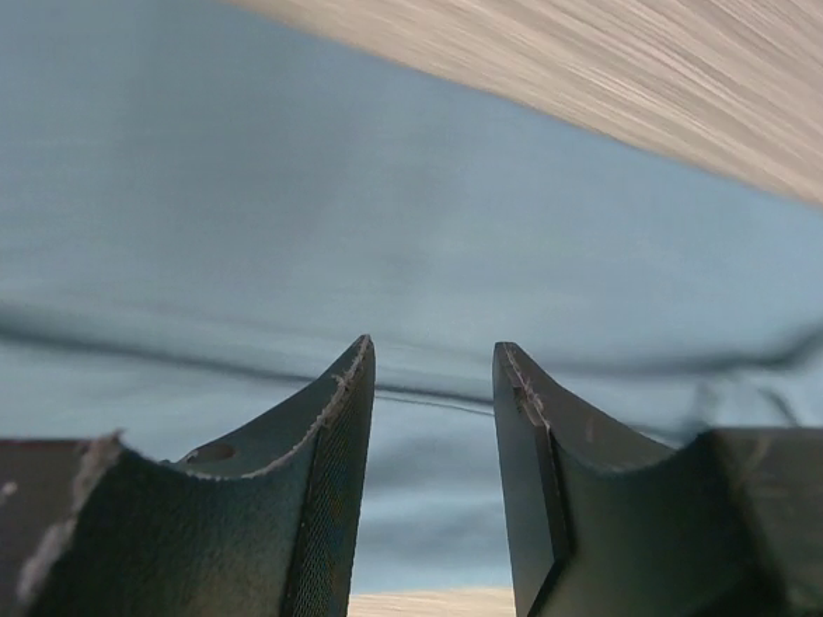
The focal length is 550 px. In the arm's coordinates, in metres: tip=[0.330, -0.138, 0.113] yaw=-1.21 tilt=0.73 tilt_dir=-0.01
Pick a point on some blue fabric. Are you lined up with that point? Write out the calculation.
Blue fabric: at (239, 195)
Where the gripper would land, going straight down: (368, 280)
Offset right in the picture ≈ -0.051 m
Offset up in the picture ≈ 0.037 m
Picture right, in the arm's axes = (cos(yaw), sin(yaw)) = (cos(-1.21), sin(-1.21)) = (0.353, -0.936)
Picture up, in the arm's axes = (-sin(yaw), cos(yaw)) = (0.936, 0.353)
Move = offset right * picture right + offset up * picture up = -0.051 * (0.353, -0.936) + 0.037 * (0.936, 0.353) = (0.017, 0.061) m
New position = tip + move = (0.330, -0.138) + (0.017, 0.061) = (0.347, -0.077) m
Length of the move = sqrt(0.017^2 + 0.061^2) = 0.063 m
Lined up (within 0.02 m)? 0.063 >= 0.02, so no
